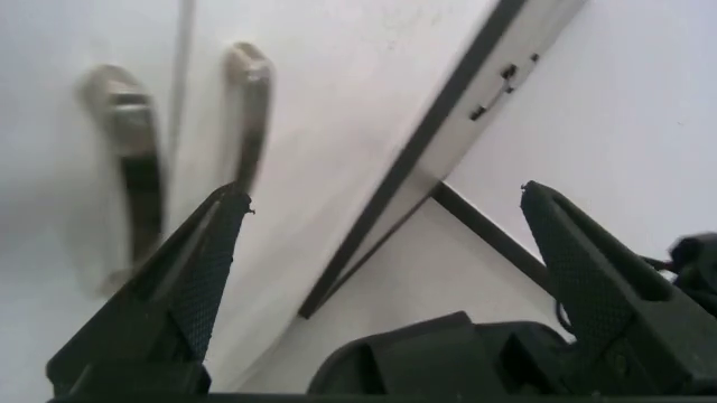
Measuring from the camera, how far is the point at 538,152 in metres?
0.920

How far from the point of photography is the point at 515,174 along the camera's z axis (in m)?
0.969

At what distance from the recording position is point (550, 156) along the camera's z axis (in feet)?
2.983
